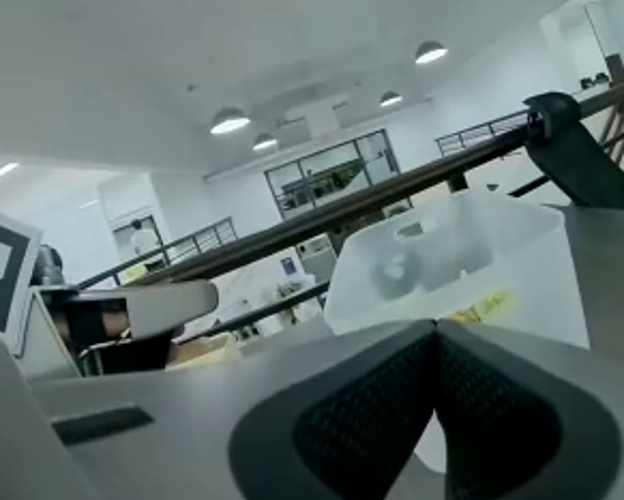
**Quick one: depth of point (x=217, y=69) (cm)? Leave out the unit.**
467.5

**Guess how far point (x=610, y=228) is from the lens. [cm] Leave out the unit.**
52.7

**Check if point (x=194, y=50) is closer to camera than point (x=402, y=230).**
no

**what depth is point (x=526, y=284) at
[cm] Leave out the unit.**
25.9

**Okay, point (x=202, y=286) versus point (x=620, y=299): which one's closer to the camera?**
point (x=202, y=286)

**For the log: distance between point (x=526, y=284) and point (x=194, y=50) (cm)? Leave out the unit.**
497.7

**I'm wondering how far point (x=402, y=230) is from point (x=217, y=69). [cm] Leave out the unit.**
512.9

